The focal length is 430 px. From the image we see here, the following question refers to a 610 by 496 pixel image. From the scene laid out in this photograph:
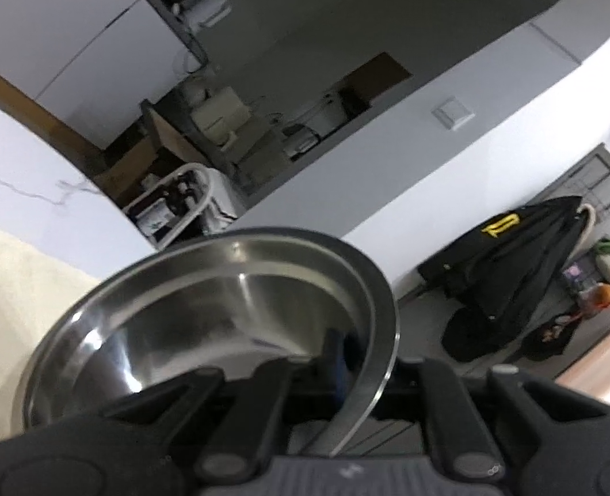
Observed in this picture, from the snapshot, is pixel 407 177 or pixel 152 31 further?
pixel 152 31

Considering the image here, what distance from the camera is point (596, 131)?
155.5 cm

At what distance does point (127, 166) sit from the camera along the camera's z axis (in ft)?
4.81

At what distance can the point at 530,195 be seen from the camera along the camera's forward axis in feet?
5.78

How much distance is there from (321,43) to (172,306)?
2599 millimetres

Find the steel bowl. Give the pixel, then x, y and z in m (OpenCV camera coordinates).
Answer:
(217, 322), at (-0.038, 0.033, 0.182)

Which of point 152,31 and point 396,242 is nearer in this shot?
point 396,242

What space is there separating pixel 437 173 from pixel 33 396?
1.12m

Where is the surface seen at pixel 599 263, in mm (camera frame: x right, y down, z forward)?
(1284, 75, 1543)

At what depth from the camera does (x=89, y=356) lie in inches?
6.41

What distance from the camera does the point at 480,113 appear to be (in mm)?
1088

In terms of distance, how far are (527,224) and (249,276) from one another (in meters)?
1.76

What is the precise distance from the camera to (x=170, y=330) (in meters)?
0.18

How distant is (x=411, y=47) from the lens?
2251mm

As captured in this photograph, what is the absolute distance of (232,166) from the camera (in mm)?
2300

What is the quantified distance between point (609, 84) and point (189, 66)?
182.5 cm

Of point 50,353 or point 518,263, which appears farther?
point 518,263

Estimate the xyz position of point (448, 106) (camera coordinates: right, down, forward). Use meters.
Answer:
(0.400, -0.404, 1.115)
